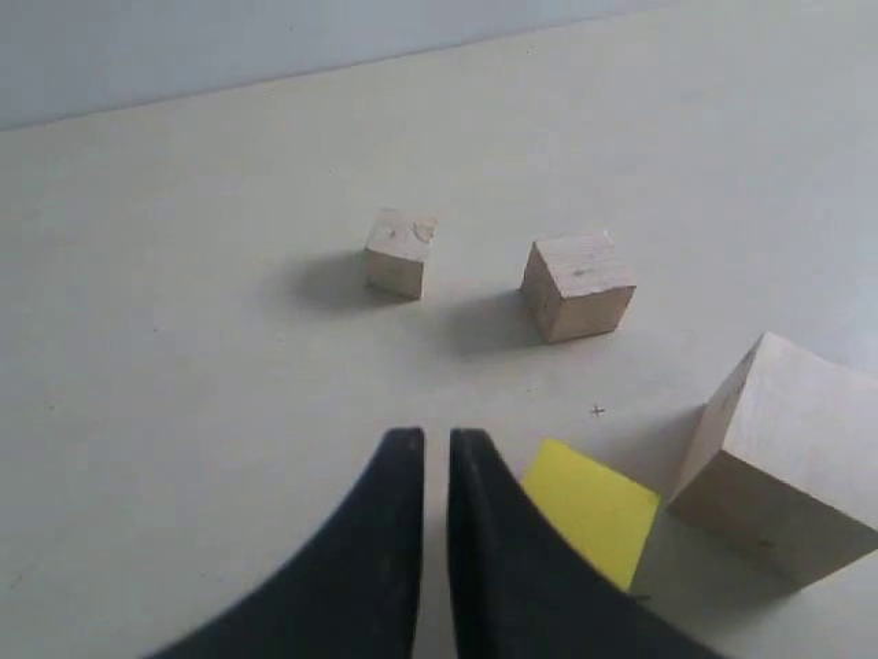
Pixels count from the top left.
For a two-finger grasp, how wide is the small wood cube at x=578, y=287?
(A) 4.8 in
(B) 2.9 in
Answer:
B
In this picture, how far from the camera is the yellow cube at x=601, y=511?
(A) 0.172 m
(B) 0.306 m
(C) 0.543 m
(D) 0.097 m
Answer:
B
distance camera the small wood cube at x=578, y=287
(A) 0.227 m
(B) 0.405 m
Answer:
B
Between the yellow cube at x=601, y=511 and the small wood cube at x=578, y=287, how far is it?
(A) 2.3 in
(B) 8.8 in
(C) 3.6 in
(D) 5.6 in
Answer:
D
